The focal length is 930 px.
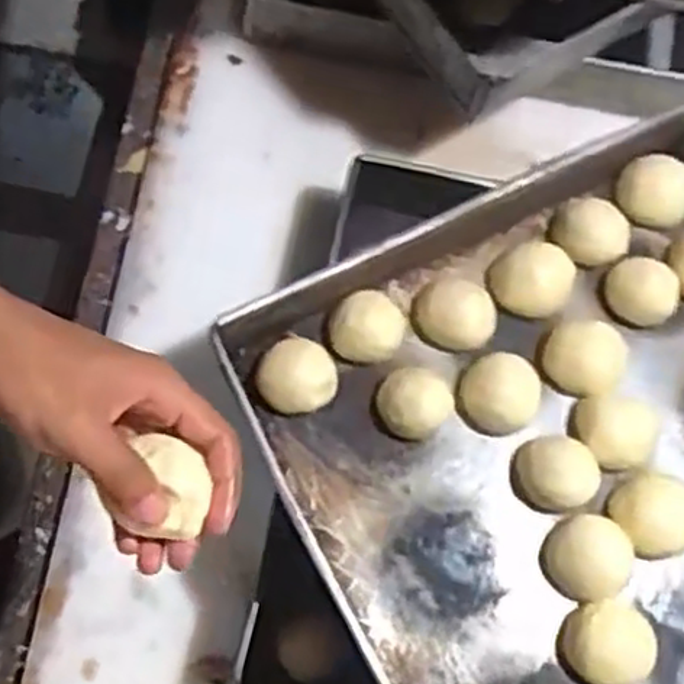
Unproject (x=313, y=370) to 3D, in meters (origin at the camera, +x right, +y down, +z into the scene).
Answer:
(-0.020, 0.020, 0.644)

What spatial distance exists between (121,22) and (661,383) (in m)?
1.87

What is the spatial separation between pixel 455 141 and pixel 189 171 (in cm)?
24.0

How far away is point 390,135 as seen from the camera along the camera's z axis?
2.808 feet

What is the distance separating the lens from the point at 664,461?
2.237ft

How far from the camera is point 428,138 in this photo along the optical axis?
2.779 ft

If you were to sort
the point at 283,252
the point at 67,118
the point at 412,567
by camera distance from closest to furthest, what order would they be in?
the point at 412,567, the point at 283,252, the point at 67,118

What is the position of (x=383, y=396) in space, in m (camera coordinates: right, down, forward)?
(0.028, 0.038, 0.650)

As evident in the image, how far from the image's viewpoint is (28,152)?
197.5 centimetres

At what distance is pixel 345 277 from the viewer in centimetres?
64.8

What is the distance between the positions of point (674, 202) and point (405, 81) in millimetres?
252

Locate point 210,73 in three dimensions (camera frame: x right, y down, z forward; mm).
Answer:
(-119, -243, 832)

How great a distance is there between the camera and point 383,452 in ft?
2.16

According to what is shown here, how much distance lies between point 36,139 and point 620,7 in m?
1.55

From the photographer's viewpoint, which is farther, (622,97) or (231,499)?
(622,97)

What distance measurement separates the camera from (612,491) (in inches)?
25.87

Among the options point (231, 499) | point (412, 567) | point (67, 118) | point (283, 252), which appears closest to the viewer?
point (231, 499)

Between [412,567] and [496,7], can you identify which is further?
[496,7]

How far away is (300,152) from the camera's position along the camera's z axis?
2.665 feet

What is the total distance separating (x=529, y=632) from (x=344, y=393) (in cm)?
20.4

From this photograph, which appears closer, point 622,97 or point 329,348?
point 329,348

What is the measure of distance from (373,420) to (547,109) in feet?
1.21

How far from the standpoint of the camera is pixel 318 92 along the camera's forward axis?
856 mm
